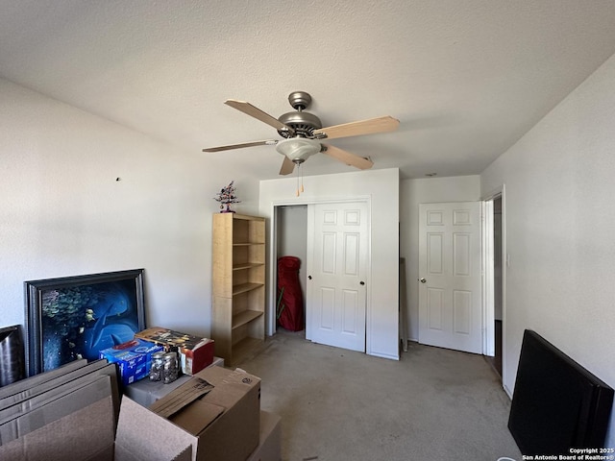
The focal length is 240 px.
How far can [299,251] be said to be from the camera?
427 cm

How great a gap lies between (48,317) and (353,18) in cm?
239

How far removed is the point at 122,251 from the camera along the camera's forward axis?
202 cm

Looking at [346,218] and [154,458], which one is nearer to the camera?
[154,458]

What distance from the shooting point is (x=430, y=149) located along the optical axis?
93.0 inches

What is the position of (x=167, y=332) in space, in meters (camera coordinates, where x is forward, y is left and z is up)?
(2.06, 1.18, -0.87)

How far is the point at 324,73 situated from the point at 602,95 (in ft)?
4.54

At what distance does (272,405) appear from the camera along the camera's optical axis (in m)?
2.18

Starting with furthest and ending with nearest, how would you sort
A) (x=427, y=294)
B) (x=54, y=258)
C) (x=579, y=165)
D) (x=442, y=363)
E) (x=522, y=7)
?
1. (x=427, y=294)
2. (x=442, y=363)
3. (x=54, y=258)
4. (x=579, y=165)
5. (x=522, y=7)

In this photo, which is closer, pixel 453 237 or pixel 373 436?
pixel 373 436

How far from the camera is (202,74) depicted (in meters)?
1.32

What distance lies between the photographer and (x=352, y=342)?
329 cm

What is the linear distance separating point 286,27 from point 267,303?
341 cm

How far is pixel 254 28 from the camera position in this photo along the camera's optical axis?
3.36 ft

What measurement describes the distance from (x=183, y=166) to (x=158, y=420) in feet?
7.37

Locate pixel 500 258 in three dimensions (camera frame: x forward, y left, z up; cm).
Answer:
(396, -314, -46)

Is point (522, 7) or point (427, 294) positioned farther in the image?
point (427, 294)

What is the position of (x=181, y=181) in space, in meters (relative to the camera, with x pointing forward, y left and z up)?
(2.54, 1.32, 0.51)

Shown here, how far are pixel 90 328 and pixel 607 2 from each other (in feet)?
10.5

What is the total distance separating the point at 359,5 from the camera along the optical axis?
0.91 m

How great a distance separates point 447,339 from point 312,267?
2086 mm

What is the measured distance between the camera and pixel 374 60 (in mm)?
1181

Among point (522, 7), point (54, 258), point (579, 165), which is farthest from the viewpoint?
point (54, 258)
